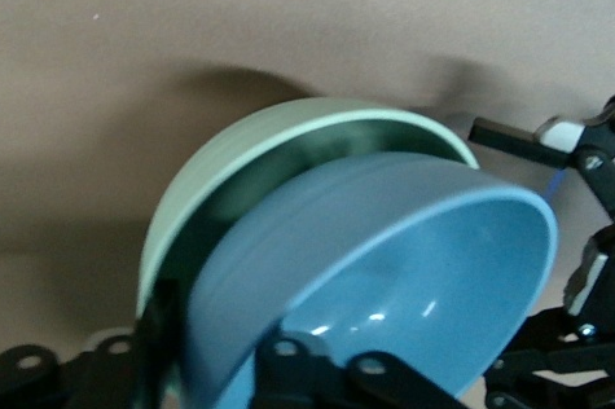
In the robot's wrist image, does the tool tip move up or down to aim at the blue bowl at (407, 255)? up
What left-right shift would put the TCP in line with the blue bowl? right by 74 mm
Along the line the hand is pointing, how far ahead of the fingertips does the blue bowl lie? 37 mm
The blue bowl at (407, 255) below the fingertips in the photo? no
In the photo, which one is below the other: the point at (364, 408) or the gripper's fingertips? the point at (364, 408)
